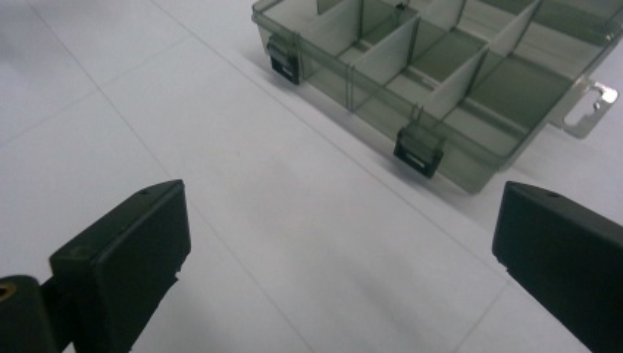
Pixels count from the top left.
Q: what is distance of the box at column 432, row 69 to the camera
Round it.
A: 23 centimeters
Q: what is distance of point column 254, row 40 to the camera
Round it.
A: 27 centimeters
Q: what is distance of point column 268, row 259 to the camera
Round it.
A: 18 centimeters
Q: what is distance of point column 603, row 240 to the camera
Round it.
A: 6 centimeters
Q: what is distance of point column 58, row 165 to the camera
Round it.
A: 22 centimeters
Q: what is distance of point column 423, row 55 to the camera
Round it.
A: 22 centimeters
